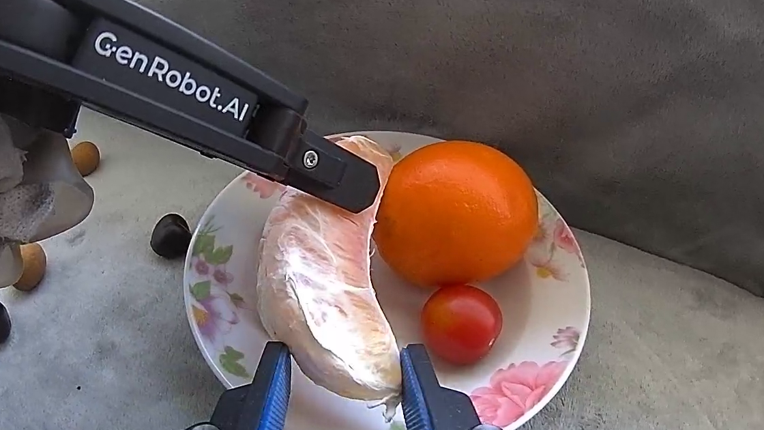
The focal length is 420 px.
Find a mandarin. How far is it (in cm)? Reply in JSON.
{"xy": [460, 204], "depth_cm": 15.7}
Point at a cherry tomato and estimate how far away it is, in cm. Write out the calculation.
Pixel: (460, 318)
Endpoints: (439, 357), (480, 289)
Apparent size = sqrt((480 - 439)^2 + (357 - 289)^2) = 79 px
True size: about 3.1 cm
Distance from the camera = focal length * true size / apparent size = 420 * 3.1 / 79 = 16.5 cm
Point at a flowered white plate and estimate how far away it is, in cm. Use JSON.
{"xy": [544, 296], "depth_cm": 16.9}
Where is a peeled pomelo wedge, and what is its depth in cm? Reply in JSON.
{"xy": [316, 296], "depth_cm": 11.6}
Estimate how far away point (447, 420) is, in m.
0.083
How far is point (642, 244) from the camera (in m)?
0.210
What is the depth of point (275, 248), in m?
0.123
